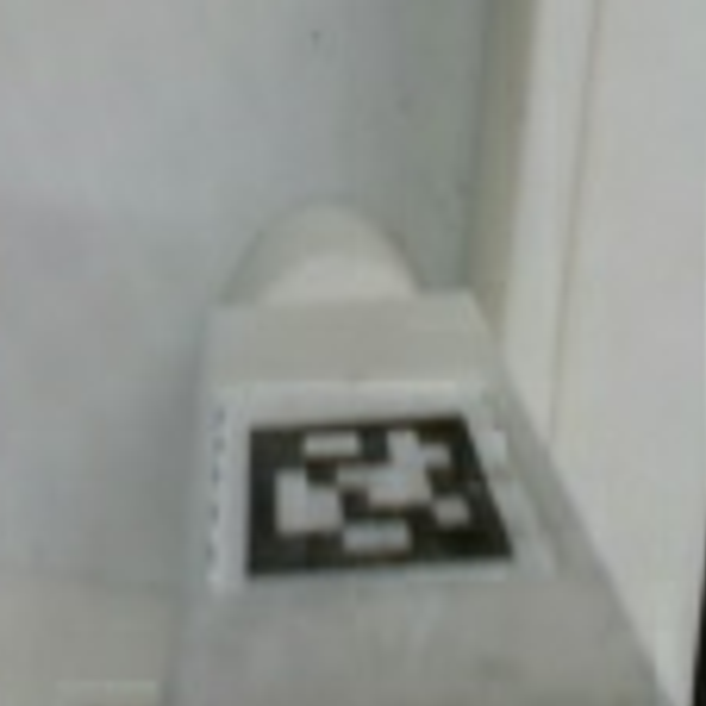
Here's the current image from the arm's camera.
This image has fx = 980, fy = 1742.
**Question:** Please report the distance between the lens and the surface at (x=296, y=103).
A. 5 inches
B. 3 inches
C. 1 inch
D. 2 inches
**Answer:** A.

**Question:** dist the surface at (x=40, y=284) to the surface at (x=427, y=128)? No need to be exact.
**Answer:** 2 inches.

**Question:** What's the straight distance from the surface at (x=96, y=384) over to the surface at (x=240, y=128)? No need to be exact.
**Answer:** 1 inch.

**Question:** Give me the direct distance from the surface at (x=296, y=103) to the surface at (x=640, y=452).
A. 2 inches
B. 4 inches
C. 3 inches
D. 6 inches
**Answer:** A.

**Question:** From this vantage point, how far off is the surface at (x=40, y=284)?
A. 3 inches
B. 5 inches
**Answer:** B.

